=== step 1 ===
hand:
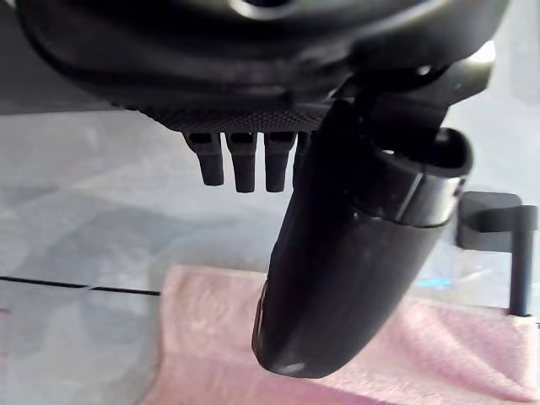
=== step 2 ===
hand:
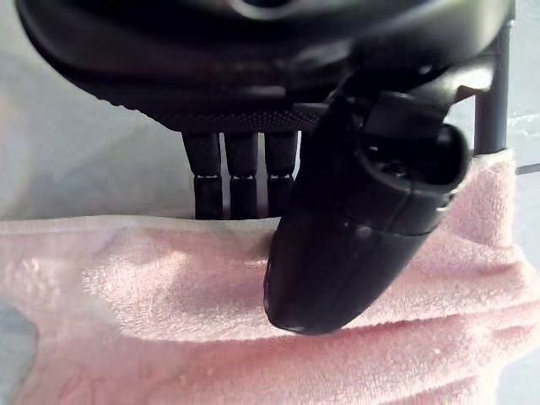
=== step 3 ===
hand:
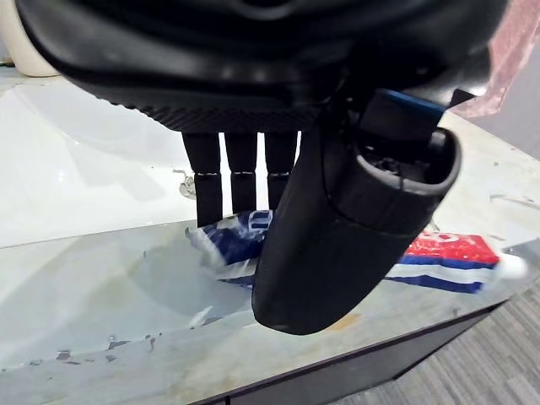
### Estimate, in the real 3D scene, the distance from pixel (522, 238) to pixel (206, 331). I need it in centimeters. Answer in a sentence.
My estimate is 24.5 cm.

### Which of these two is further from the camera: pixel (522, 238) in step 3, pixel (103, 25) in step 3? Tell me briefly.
Farther: pixel (522, 238) in step 3

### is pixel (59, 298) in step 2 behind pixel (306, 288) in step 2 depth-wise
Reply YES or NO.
YES.

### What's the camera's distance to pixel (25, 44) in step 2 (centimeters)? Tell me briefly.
Looks like 16.0 cm.

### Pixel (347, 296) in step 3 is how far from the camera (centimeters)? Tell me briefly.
About 7.0 cm.

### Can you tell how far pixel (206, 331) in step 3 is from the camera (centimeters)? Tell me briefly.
14.8 cm from the camera.

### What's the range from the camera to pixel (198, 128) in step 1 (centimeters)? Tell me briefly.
Looks like 7.9 cm.

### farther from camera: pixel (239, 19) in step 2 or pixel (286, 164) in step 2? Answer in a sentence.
It's pixel (286, 164) in step 2.

